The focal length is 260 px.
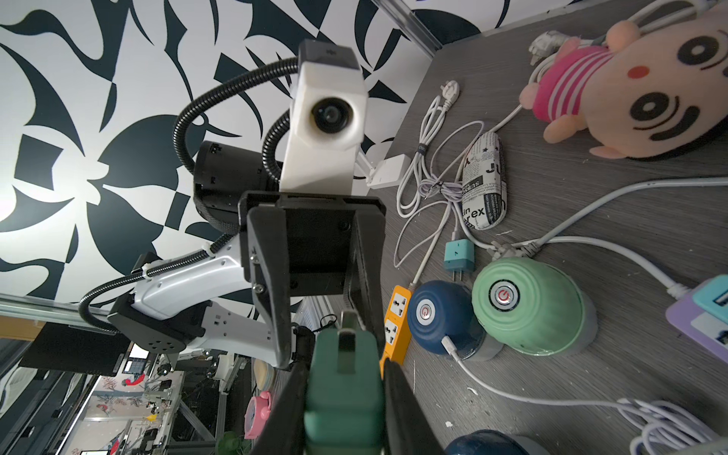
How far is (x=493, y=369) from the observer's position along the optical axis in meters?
0.340

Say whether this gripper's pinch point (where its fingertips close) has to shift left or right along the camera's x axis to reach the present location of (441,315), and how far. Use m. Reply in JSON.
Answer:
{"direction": "right", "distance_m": 0.107}

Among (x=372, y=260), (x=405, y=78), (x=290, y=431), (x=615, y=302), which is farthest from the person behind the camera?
(x=405, y=78)

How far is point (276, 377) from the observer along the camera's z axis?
79.7cm

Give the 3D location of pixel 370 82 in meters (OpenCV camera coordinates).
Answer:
(0.054, -0.372, 0.690)

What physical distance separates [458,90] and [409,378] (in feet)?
1.790

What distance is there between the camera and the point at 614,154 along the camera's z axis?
0.261m

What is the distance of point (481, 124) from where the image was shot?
477mm

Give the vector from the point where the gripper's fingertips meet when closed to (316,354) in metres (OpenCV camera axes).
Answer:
(-0.014, -0.006, 0.003)

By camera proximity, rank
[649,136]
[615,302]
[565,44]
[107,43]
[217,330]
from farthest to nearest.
[107,43] → [217,330] → [565,44] → [615,302] → [649,136]

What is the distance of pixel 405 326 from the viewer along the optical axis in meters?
0.464

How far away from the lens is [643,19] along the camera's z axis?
0.294m

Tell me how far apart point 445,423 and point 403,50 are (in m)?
0.781

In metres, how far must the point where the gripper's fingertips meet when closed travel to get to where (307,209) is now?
0.090

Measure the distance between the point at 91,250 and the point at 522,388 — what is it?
89.3 cm

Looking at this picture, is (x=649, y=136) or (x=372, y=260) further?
(x=649, y=136)

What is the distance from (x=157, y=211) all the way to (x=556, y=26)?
87.8cm

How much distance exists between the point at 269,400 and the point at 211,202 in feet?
2.521

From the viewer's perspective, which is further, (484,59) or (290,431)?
(484,59)

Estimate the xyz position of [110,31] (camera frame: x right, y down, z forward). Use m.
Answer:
(-0.470, -0.362, 0.498)

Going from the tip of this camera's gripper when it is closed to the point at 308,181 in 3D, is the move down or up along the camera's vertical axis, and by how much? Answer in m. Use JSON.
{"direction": "up", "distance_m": 0.080}

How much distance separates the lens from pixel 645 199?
268 millimetres

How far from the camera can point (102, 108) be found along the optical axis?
0.533 metres

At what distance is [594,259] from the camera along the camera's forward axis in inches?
11.32

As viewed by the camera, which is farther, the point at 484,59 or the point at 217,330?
the point at 484,59

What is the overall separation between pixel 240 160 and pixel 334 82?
0.440 ft

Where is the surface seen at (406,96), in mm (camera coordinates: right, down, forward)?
(162, -360, 735)
